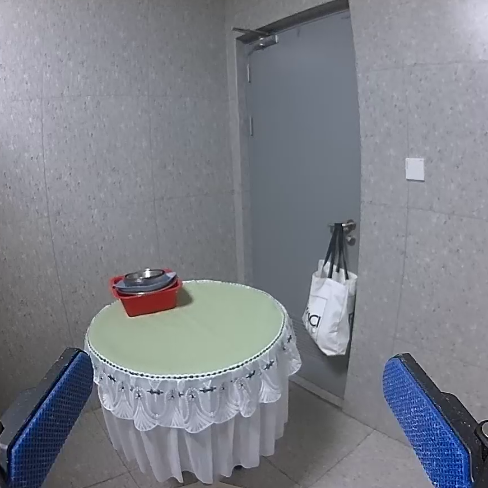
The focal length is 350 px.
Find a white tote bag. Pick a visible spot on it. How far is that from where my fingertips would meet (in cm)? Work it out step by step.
Where the fingertips would meet: pixel (232, 340), depth ≈ 13.1 cm
White tote bag: pixel (326, 316), depth ≈ 164.3 cm
Ahead = object depth − fingertip depth = 164.3 − 13.1 = 151.2 cm
Right of the fingertips ≈ 45.4 cm
Down from the fingertips ≈ 29.1 cm
Distance = √(ahead² + right² + down²) = √(151.2² + 45.4² + 29.1²) = 160.5 cm
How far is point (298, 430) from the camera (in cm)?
163.2
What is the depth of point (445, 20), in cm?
95.8
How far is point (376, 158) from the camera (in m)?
1.39
